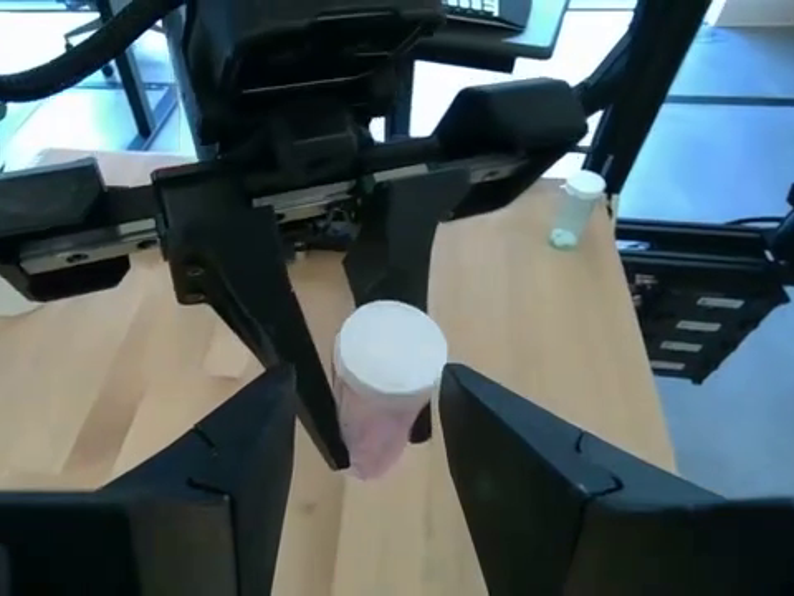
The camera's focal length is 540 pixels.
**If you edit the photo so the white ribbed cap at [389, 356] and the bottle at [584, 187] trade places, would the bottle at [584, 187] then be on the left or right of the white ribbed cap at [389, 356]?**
Left

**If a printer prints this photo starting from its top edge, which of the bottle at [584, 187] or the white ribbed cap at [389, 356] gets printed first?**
The bottle

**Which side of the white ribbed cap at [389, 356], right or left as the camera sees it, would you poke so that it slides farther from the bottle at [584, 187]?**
Right

